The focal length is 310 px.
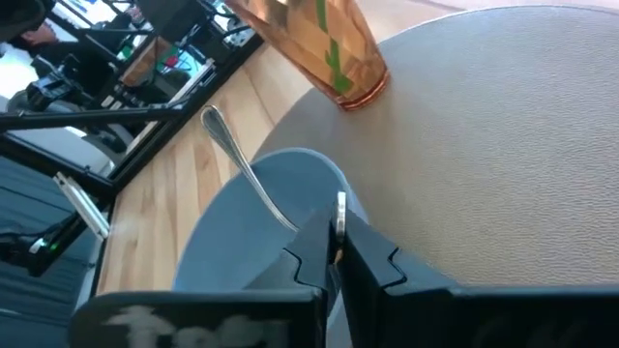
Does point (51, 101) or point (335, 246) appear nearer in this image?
point (335, 246)

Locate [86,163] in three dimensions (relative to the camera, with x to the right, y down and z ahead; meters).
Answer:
(-0.436, -0.019, 0.615)

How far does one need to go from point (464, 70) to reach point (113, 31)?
1.866 metres

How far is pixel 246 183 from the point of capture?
0.244m

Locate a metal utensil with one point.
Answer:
(242, 165)

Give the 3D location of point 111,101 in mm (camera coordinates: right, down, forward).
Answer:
(-1004, -371, 1602)

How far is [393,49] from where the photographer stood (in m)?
0.322

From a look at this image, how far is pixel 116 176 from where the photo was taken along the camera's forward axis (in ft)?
2.125

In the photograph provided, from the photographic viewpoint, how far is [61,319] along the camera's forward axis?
2.331m

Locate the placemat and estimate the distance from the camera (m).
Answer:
(484, 115), 0.221 m

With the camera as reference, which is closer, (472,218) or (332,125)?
(472,218)

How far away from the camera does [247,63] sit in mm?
562

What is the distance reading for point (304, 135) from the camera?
0.343 meters

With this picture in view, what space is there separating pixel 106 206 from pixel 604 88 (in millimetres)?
731

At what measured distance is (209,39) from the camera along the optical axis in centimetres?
54.0

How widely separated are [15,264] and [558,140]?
0.926 metres

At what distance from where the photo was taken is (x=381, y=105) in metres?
0.291

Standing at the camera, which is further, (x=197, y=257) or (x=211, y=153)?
(x=211, y=153)

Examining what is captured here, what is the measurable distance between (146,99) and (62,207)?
76.50 inches
